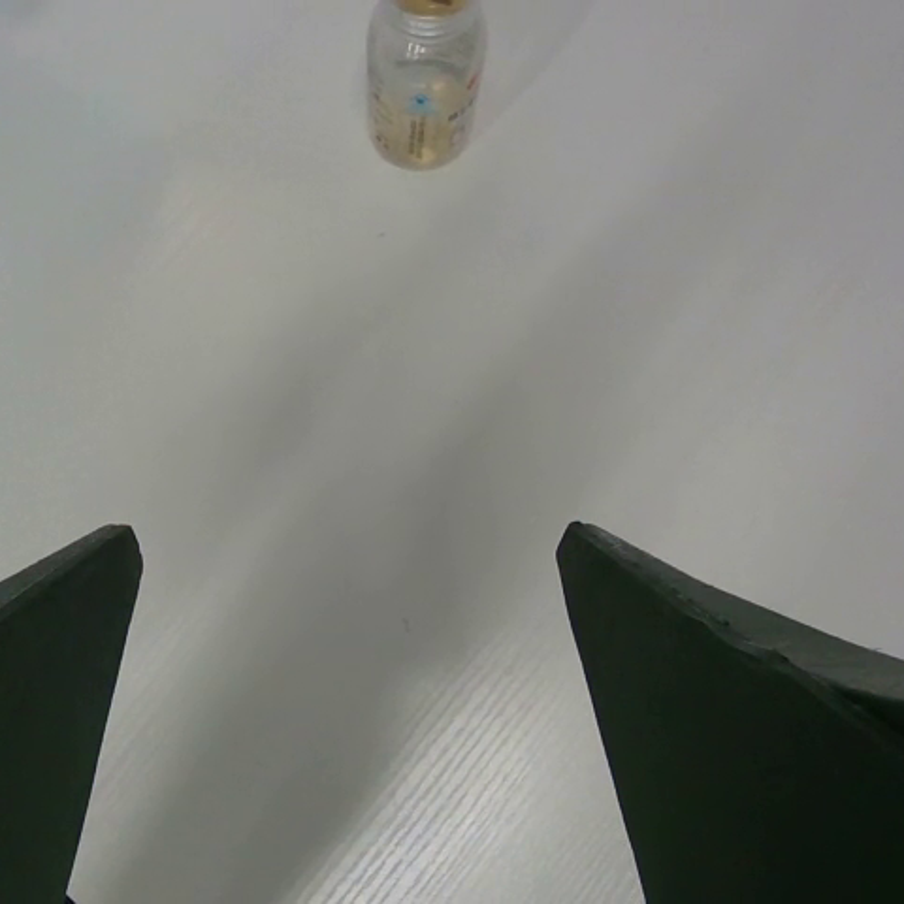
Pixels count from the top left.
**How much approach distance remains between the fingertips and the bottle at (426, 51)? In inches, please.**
8.9

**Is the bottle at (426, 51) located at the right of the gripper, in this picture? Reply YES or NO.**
YES

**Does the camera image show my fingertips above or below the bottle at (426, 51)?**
below

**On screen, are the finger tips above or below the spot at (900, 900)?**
above

